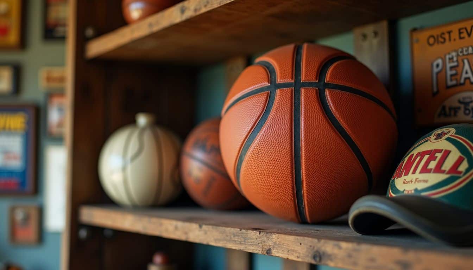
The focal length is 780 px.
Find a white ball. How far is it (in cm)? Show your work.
Pixel: (141, 164)
Opposite edges: (135, 205), (147, 113)
Size in the image = √((147 − 135)² + (205 − 113)²) = 93 px
Real size ≈ 16.3 cm
Depth = focal length × real size ÷ size in the image = 780 × 16.3 ÷ 93 = 136.7 cm
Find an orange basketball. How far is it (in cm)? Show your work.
Pixel: (306, 133)
Opposite edges: (254, 204), (359, 62)
Size in the image = √((359 − 254)² + (204 − 62)²) = 177 px
Real size ≈ 23.7 cm
Depth = focal length × real size ÷ size in the image = 780 × 23.7 ÷ 177 = 104.4 cm
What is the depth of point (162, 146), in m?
1.385
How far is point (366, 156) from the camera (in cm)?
103.8
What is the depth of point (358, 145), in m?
1.032
